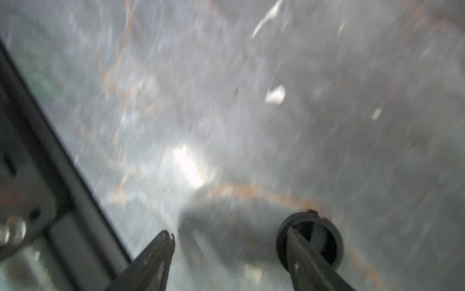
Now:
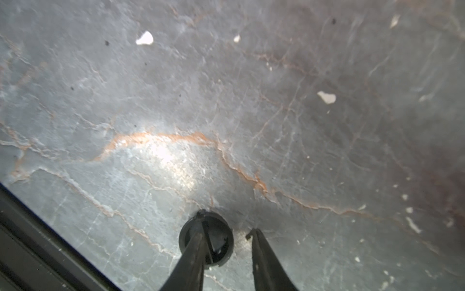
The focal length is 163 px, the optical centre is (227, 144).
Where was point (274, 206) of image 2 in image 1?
out of view
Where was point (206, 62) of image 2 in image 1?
[337, 131]
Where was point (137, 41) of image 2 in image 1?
[268, 94]
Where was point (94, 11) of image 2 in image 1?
[232, 59]
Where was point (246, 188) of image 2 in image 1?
[353, 273]
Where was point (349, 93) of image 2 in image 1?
out of view
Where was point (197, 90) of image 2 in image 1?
[321, 156]
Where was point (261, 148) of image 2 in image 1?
[381, 233]
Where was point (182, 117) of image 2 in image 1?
[298, 179]
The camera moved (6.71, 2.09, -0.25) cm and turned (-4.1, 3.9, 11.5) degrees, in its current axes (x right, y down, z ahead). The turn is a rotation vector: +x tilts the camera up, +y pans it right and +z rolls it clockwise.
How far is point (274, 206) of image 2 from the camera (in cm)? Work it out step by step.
Same point in image 1: out of view, so can't triangulate
Depth by eye ≈ 10.8 cm
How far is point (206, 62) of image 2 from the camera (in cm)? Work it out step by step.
Same point in image 1: (337, 131)
Lens distortion: small, but non-square pixels can throw off triangulation
Depth by eye ≈ 10.0 cm
